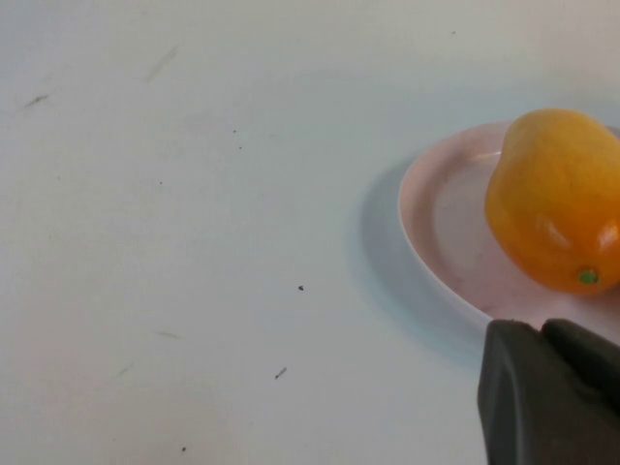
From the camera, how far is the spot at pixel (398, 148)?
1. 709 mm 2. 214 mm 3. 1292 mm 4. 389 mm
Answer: 4
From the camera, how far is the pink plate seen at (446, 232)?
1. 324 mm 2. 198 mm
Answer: 1
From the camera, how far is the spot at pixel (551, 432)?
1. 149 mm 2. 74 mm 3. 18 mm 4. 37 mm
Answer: 2
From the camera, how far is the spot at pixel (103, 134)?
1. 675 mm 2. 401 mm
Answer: 2
